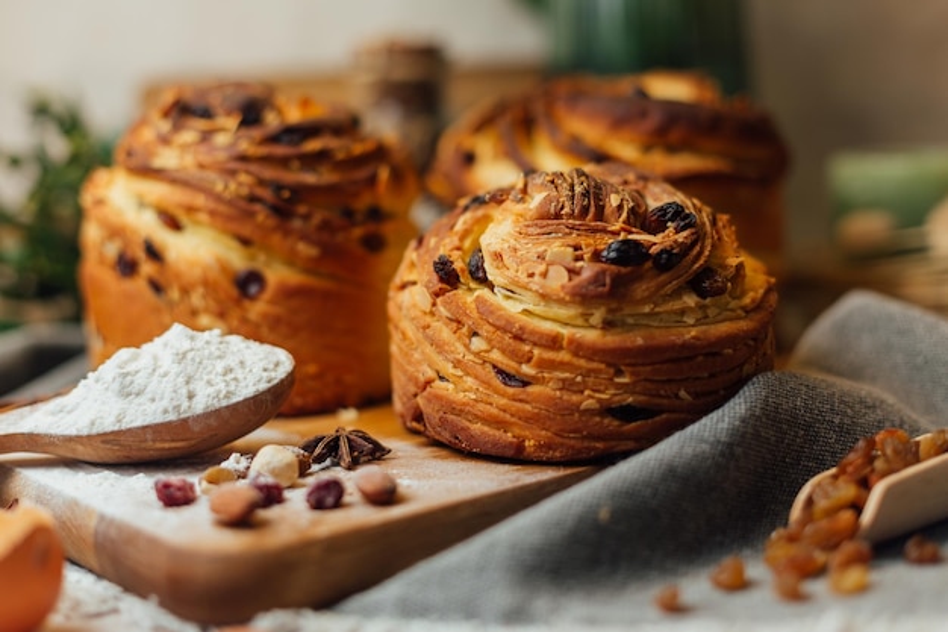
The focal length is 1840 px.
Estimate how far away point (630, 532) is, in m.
0.464
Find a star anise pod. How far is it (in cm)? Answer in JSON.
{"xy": [344, 447], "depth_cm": 51.4}
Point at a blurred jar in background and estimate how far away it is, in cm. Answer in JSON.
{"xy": [402, 91], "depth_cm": 83.6}
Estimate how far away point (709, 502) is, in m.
0.479
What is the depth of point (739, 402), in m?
0.498
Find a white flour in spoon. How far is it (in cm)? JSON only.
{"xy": [167, 381], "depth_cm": 50.7}
